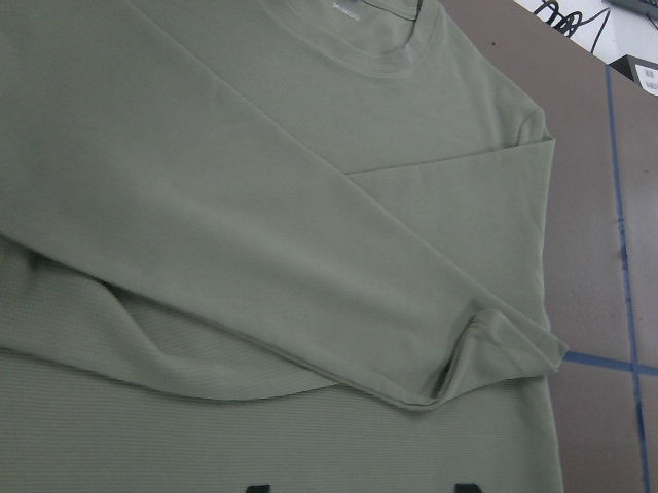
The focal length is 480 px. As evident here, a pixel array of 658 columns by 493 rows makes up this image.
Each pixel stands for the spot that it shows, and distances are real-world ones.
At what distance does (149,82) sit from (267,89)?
3.34 inches

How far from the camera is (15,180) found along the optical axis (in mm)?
259

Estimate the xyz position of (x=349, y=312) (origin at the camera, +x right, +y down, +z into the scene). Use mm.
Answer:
(14, 46, 347)

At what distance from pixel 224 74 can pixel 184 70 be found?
2.9cm

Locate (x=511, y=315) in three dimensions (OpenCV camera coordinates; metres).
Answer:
(0.162, 0.059, 0.427)

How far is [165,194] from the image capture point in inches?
11.75

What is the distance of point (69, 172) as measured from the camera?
273 millimetres

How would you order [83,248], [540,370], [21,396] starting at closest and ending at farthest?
[21,396] → [83,248] → [540,370]

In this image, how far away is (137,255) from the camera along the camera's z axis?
281 millimetres

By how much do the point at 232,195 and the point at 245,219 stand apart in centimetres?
1.8

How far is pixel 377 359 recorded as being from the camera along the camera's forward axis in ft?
1.149

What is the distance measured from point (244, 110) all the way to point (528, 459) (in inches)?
14.61

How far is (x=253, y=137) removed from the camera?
1.118 ft

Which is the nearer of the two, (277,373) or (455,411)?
(277,373)

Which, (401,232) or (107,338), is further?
(401,232)

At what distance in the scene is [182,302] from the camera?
0.946 ft

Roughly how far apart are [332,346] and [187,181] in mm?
148

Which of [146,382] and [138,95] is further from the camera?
[138,95]

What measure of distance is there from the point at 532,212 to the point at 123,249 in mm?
385

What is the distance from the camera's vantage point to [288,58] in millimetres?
372

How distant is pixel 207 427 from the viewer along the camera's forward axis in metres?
0.283

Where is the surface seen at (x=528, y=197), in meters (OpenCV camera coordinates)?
(0.202, -0.052, 0.485)

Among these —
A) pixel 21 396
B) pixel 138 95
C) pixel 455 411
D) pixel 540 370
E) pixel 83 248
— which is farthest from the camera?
pixel 540 370
